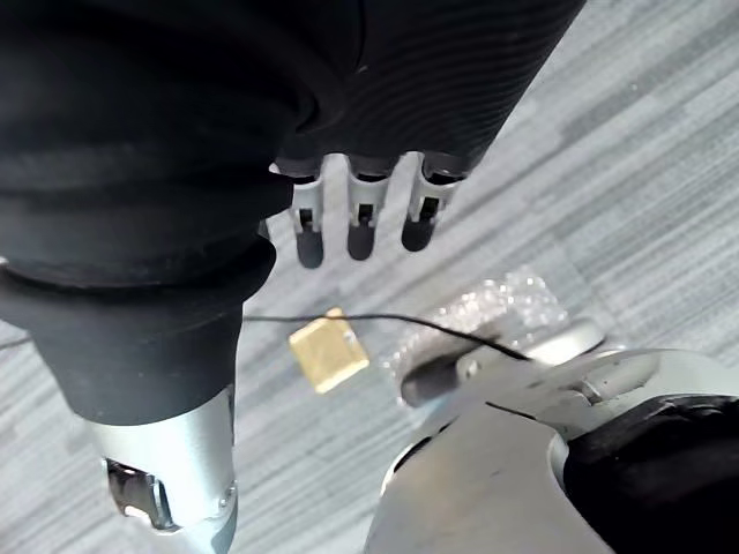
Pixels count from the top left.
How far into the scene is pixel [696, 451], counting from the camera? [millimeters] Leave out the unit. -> 107
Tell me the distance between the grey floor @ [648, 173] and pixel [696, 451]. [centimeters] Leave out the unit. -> 61.8
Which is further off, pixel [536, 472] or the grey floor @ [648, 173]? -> grey floor @ [648, 173]
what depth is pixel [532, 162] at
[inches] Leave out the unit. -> 22.8
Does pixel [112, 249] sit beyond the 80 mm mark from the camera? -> No.
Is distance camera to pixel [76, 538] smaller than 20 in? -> No.
